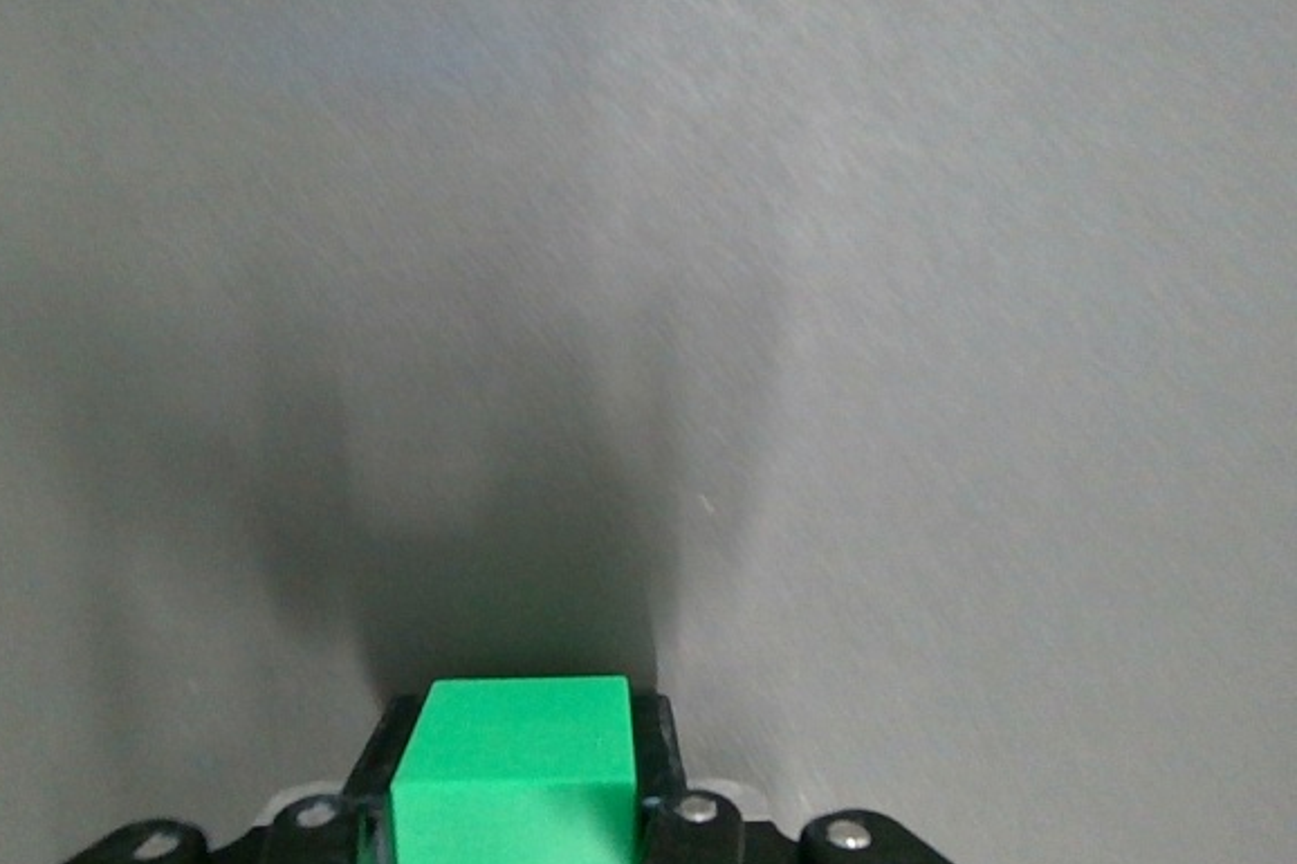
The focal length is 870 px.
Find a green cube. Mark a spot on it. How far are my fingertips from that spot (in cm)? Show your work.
Where the fingertips would meet: at (531, 782), depth ≈ 16.4 cm
Green cube: at (517, 797), depth ≈ 11.7 cm
Forward = object depth - fingertip depth = 11.7 - 16.4 = -4.7 cm
Right of the fingertips ≈ 0.1 cm
Down from the fingertips ≈ -1.6 cm
Total distance = √(forward² + right² + down²) = √((-4.7)² + 0.1² + (-1.6)²) = 5.0 cm
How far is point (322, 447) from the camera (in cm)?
14.9
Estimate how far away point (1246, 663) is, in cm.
15.2
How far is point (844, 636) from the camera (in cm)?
15.3
